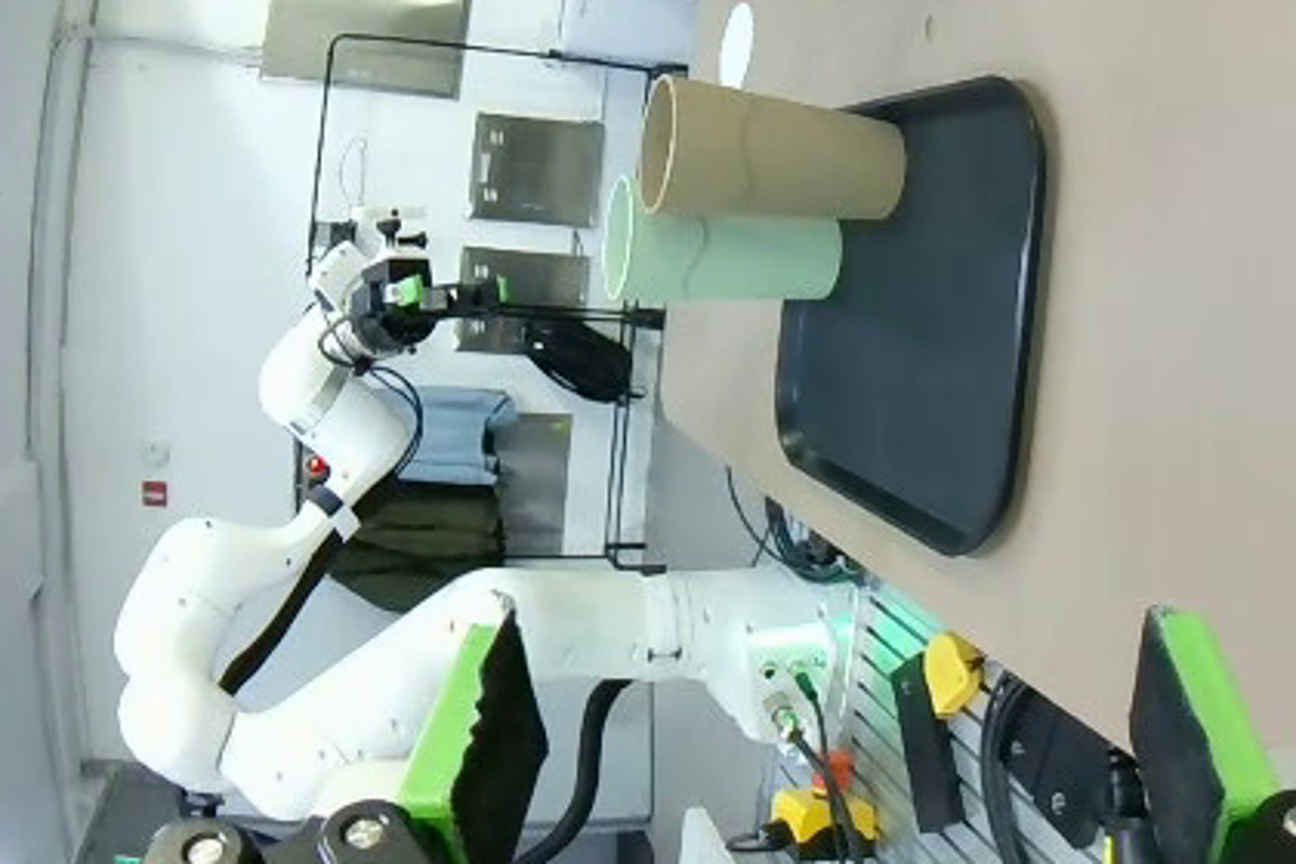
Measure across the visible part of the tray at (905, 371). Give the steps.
Physical size ≈ 26.5 cm
Opposite edges: (888, 523), (929, 90)
Size in the image = √((929 − 888)² + (523 − 90)²) = 435 px
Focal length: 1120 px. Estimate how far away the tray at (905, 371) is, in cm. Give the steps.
Distance = focal length × physical size ÷ size in the image = 1120 × 26.5 ÷ 435 = 68.2 cm
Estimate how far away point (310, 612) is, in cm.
409.7
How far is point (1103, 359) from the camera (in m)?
0.509
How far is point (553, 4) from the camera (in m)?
4.311
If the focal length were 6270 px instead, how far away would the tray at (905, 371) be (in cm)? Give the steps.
Distance = focal length × physical size ÷ size in the image = 6270 × 26.5 ÷ 435 = 382.0 cm
